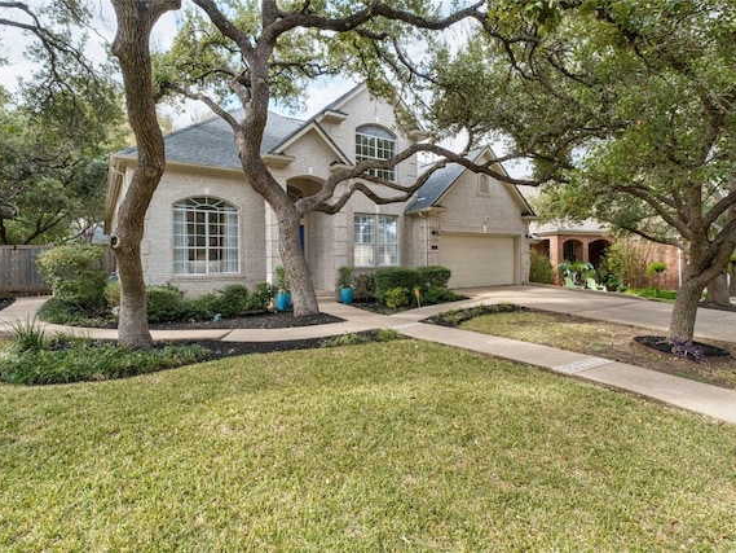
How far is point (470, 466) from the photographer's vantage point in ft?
9.96

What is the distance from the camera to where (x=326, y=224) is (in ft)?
45.5

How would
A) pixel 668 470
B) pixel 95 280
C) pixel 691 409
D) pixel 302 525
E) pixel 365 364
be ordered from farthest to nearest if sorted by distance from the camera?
pixel 95 280 > pixel 365 364 > pixel 691 409 > pixel 668 470 > pixel 302 525

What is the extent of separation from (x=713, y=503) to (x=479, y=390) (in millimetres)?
2224

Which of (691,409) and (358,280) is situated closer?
(691,409)

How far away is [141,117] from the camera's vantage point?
5128mm

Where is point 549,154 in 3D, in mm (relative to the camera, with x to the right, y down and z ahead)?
(4955, -3331, 10761)

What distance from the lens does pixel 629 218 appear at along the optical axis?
513 inches

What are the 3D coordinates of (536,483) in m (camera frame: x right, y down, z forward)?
(1.22, 1.50, 2.85)

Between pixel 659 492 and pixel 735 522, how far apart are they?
0.40 metres

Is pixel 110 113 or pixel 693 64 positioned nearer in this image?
pixel 693 64

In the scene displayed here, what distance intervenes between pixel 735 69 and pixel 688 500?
16.4 feet

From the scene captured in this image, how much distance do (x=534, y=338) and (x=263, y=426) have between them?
227 inches

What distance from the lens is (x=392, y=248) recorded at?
1533 centimetres

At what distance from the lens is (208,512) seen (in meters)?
2.50

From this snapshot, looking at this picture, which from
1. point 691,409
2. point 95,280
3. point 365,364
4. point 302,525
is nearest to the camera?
point 302,525

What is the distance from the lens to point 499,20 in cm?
461

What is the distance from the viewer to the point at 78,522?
2.39 metres

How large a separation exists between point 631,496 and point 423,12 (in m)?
10.2

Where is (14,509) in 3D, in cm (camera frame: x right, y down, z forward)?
(-227, 149, 250)

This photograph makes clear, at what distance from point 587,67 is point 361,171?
5543 millimetres

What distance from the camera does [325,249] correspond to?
13906 millimetres
